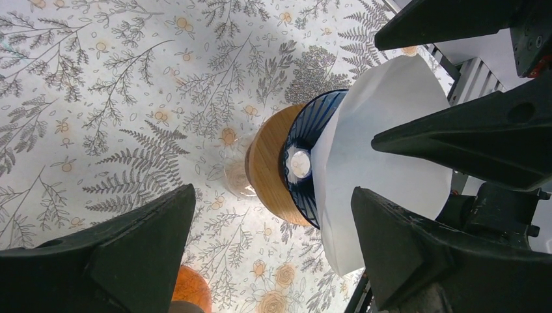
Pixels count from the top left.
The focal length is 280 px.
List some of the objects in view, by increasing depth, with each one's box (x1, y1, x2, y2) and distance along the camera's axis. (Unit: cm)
1. blue striped bowl: [281, 89, 348, 229], 17.2 cm
2. round wooden lid: [245, 104, 310, 226], 21.5 cm
3. orange object: [172, 265, 212, 313], 32.3 cm

